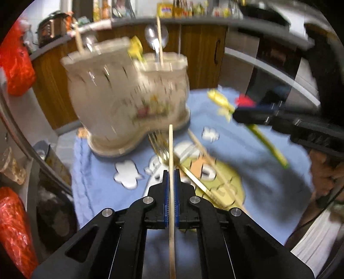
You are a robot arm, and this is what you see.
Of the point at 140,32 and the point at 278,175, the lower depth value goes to the point at 278,175.
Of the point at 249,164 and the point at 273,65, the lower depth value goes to the point at 249,164.
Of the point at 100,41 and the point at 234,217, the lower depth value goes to the point at 234,217.
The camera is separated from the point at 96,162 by 0.180 meters.
